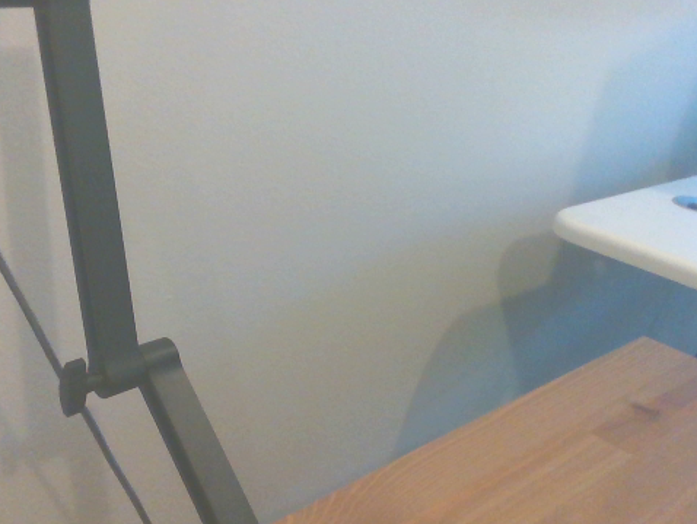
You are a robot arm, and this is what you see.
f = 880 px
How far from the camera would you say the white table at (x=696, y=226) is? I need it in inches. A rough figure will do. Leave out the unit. 41
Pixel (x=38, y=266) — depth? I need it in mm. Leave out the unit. 644
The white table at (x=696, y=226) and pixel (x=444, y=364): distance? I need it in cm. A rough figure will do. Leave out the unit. 34
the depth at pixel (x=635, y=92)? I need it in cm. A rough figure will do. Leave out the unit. 122
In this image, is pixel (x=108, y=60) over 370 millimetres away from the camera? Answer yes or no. Yes.
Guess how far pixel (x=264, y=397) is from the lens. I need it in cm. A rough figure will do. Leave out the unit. 89
